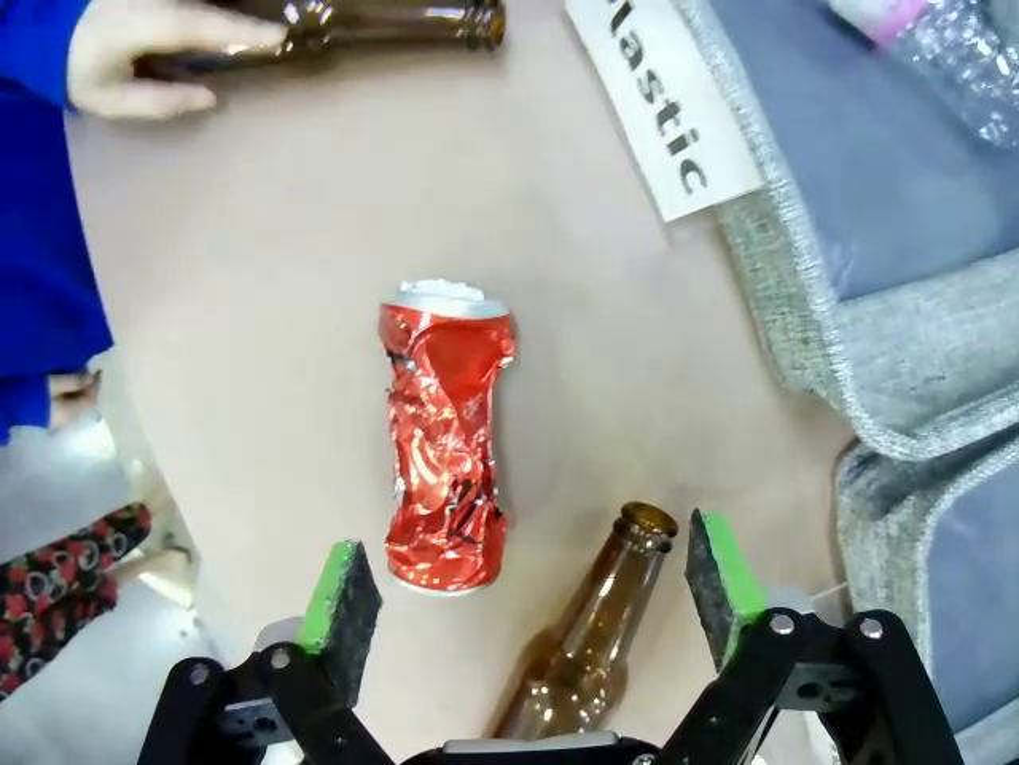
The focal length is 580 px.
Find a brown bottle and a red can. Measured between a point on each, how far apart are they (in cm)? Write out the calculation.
Brown bottle: pixel (581, 660), depth ≈ 23.2 cm
Red can: pixel (446, 461), depth ≈ 22.6 cm
Offset in the image plane ≈ 10.6 cm
Depth offset = 23.2 − 22.6 = 0.6 cm
Straight-line distance = √(offset in the image plane² + depth offset²) = √(10.6² + 0.6²) = 10.6 cm
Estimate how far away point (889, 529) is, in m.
0.191
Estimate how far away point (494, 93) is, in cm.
23.6
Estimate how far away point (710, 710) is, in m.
0.074
